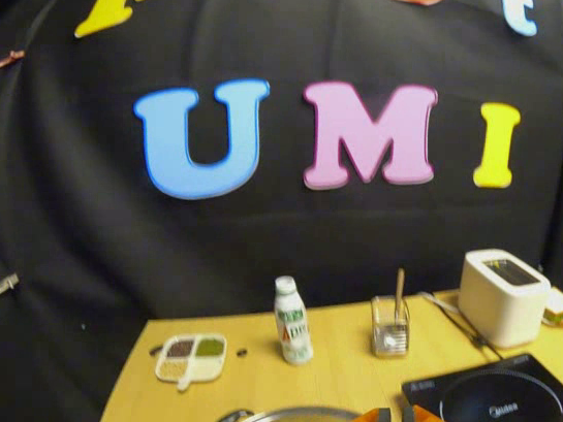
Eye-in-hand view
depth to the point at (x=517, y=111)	77 cm
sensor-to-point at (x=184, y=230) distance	84 cm
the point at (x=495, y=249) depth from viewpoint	89 cm
